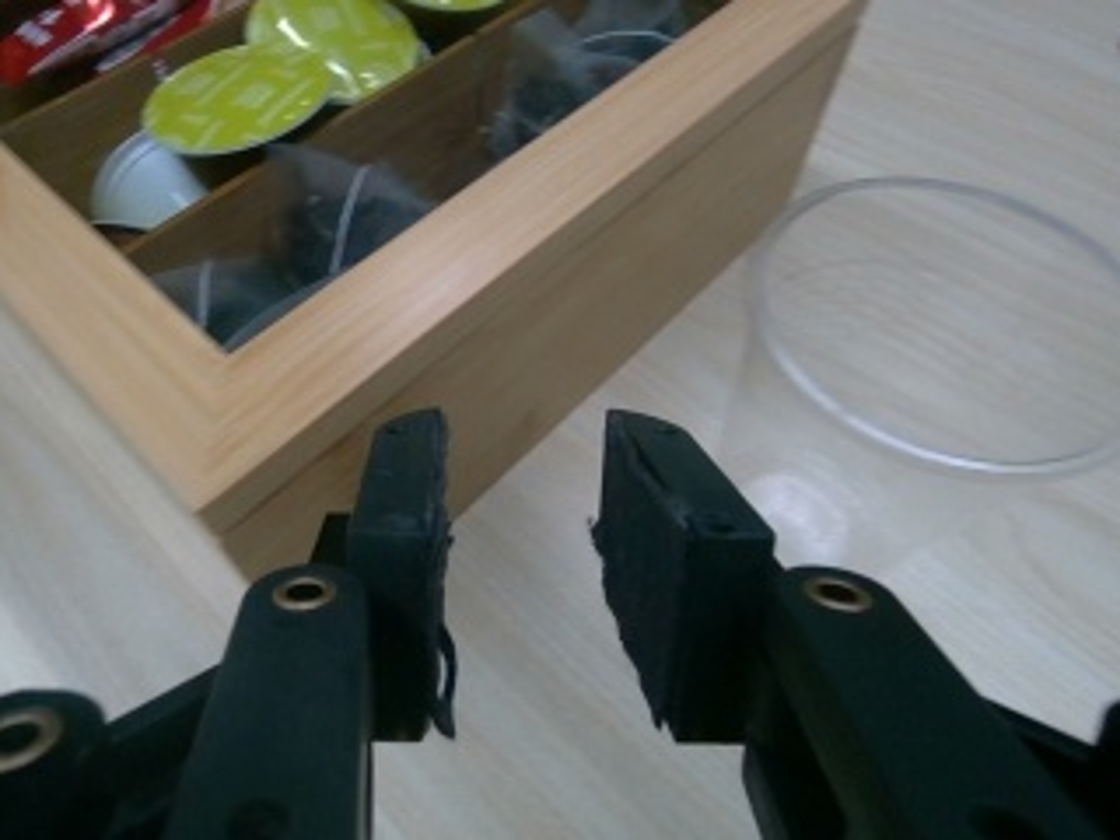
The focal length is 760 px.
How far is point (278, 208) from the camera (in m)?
0.205
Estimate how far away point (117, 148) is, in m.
0.235
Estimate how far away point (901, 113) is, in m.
0.314
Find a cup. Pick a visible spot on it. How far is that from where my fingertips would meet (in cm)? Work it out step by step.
Where the fingertips would meet: at (517, 463), depth ≈ 11.2 cm
Cup: at (957, 376), depth ≈ 16.9 cm
Ahead = object depth - fingertip depth = 16.9 - 11.2 = 5.7 cm
Right of the fingertips ≈ 10.3 cm
Down from the fingertips ≈ -1.6 cm
Total distance = sqrt(ahead^2 + right^2 + down^2) = sqrt(5.7^2 + 10.3^2 + (-1.6)^2) = 11.9 cm
